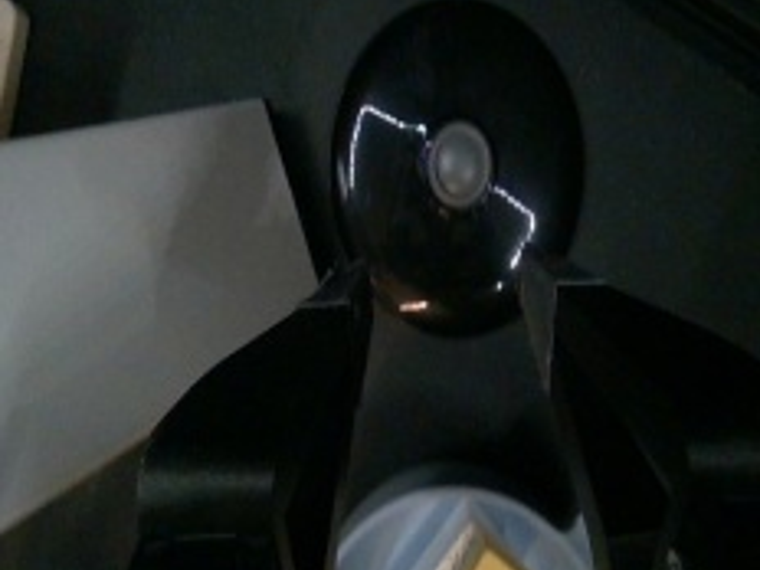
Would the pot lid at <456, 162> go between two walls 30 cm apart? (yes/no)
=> Yes.
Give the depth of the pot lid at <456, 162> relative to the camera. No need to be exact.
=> 24 cm.
